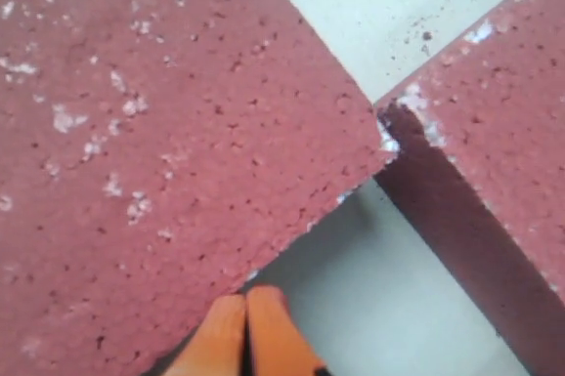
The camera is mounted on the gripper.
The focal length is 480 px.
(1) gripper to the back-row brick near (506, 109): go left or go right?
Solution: right
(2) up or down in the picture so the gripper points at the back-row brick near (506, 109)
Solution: up
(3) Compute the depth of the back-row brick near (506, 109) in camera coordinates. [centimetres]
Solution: 12.6 centimetres
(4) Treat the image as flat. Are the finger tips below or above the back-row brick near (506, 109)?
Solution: below
